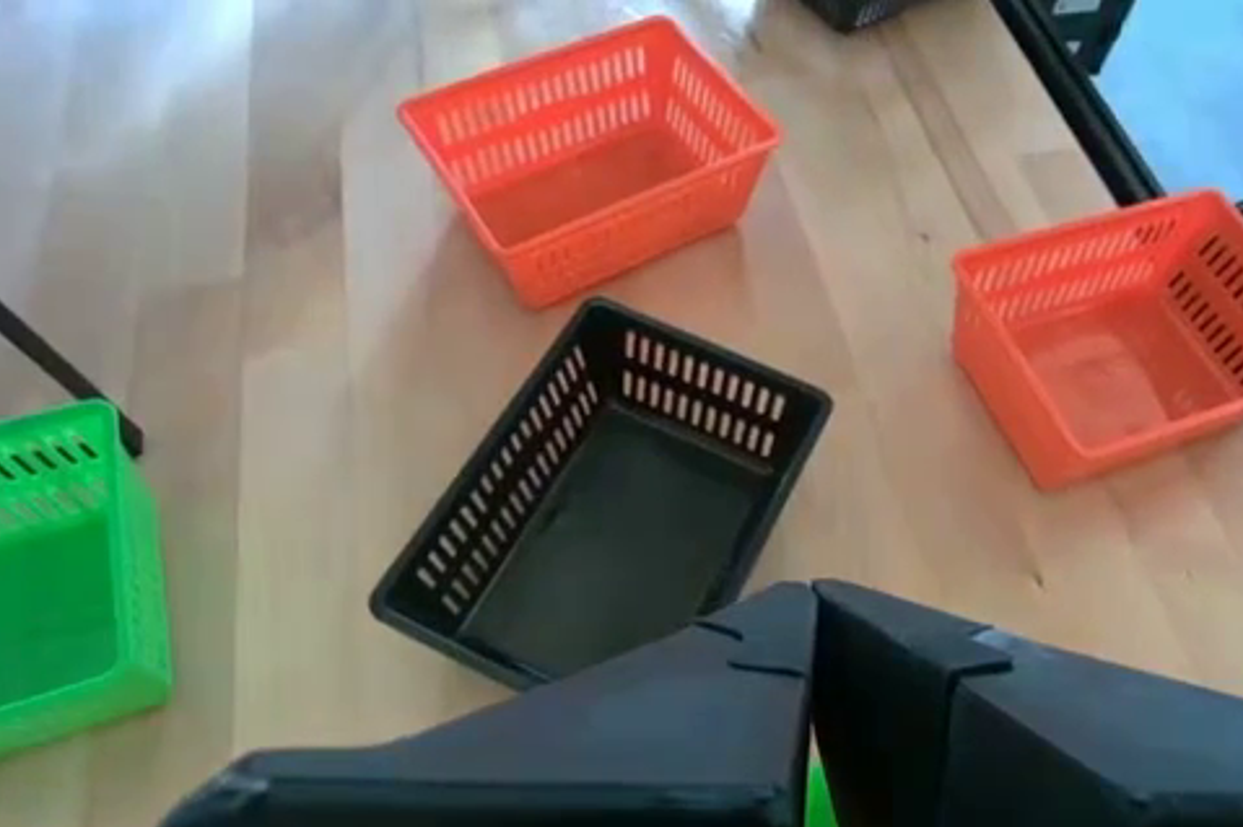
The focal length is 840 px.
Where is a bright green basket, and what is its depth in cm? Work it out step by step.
Position in the image: (32, 605)
Edge pixels: (5, 423), (36, 743)
Apparent size = sqrt((36 - 5)^2 + (743 - 423)^2) = 321 px
Actual size: about 11.9 cm
Depth = focal length * actual size / apparent size = 840 * 11.9 / 321 = 31.1 cm
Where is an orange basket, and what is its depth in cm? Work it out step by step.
Position in the image: (598, 146)
Edge pixels: (463, 209), (736, 89)
Apparent size = sqrt((736 - 463)^2 + (209 - 89)^2) = 298 px
Actual size: about 15.6 cm
Depth = focal length * actual size / apparent size = 840 * 15.6 / 298 = 44.0 cm
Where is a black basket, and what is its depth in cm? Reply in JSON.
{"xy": [590, 535], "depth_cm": 35.7}
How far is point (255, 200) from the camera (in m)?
0.43
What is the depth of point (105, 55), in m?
0.47
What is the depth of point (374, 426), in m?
0.37
